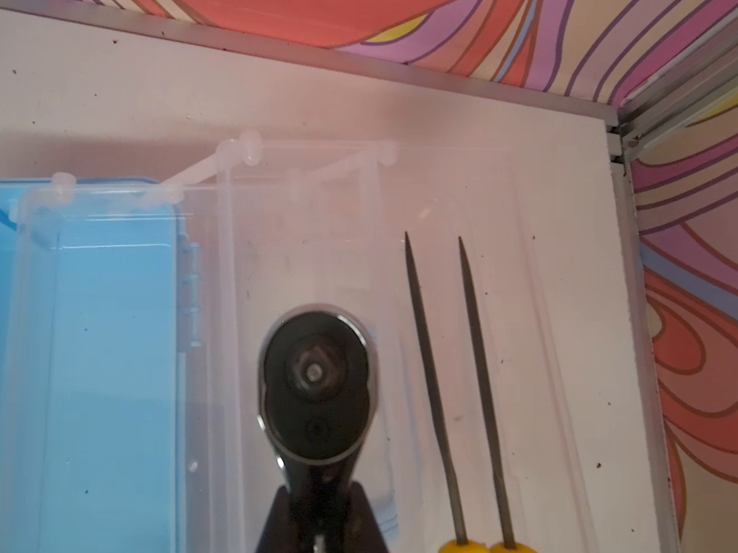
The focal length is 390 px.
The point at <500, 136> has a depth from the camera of 351 millimetres.
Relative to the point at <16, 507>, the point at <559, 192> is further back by 163 millimetres.
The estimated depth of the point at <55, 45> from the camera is 263 millimetres.
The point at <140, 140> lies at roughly 263 millimetres from the camera.
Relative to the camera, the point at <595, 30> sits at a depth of 348 millimetres.
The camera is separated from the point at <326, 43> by 344 millimetres.
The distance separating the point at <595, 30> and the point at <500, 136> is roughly 104 millimetres.
